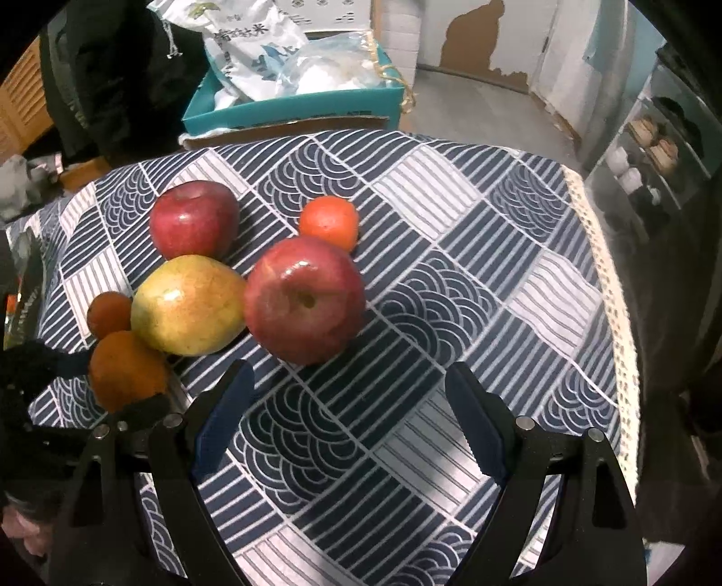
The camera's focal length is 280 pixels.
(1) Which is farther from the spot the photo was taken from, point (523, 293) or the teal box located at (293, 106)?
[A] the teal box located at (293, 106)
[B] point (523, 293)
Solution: [A] the teal box located at (293, 106)
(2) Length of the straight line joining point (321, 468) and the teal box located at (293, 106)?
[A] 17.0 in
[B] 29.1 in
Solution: [A] 17.0 in
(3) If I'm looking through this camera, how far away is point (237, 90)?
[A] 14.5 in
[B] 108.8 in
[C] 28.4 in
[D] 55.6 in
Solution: [A] 14.5 in
